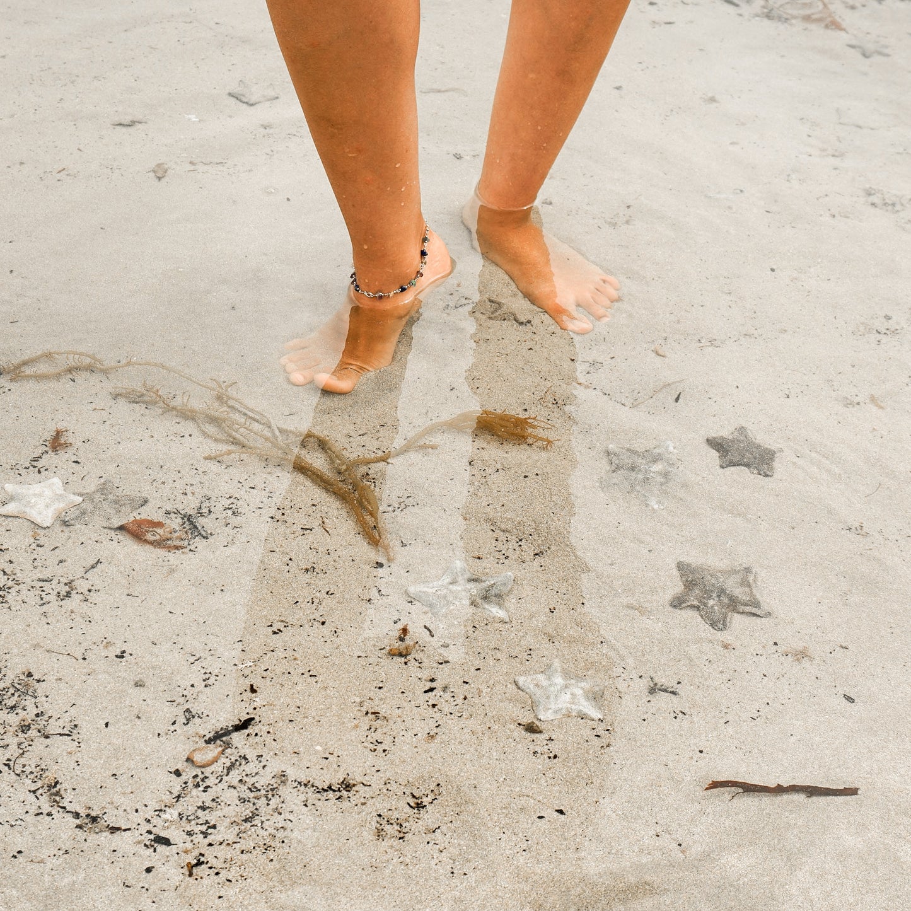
Camera distance of the small starfish at [464, 591]? Answer: 1.13 m, roughly.
Depth to the point at [464, 686], please. Answer: I'd estimate 1.07 m.
Next, the distance between the silver chain of anklet at [405, 285] and the small starfish at [464, 591]. Answer: About 0.43 m.
Could you estimate how far the silver chain of anklet at [405, 285] is from the camera? Answer: Approximately 1.40 m.
Which is farther away in this picture, the wooden stick at [783, 788] or the tangled seaweed strand at [272, 437]? Answer: It's the tangled seaweed strand.
What's the as-the-crow-flies distance from the tangled seaweed strand at [272, 437] to the wooden stick at [783, 788]? Answer: That's roughly 0.61 m.
Estimate the true distance between the point at [17, 247] and the point at [464, 686]. Answer: It comes to 0.83 m.
